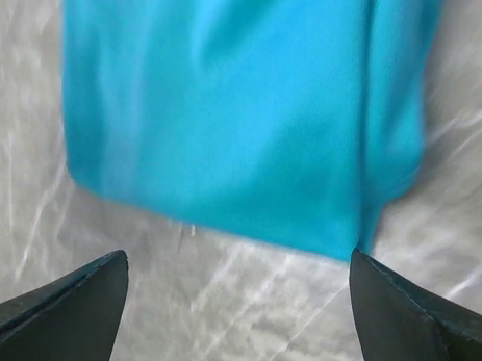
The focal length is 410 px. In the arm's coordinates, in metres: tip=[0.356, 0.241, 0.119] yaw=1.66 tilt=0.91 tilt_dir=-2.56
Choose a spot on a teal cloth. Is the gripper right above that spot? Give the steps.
Teal cloth: pixel (244, 98)
Going straight down, the gripper lands at: (321, 232)
Error right in the picture ≈ -0.036 m
Error up in the picture ≈ 0.070 m
Picture right, in the arm's axes = (cos(yaw), sin(yaw)) = (cos(1.66), sin(1.66)) = (-0.089, 0.996)
Picture up, in the arm's axes = (-sin(yaw), cos(yaw)) = (-0.996, -0.089)
Move = error right · picture right + error up · picture up = -0.036 · (-0.089, 0.996) + 0.070 · (-0.996, -0.089) = (-0.067, -0.042) m
Target = tip + move = (0.356, 0.241) + (-0.067, -0.042) = (0.289, 0.199) m
Length of the move = √((-0.067)² + (-0.042)²) = 0.079 m
Lined up (within 0.02 m)? 0.079 ≥ 0.02, so no
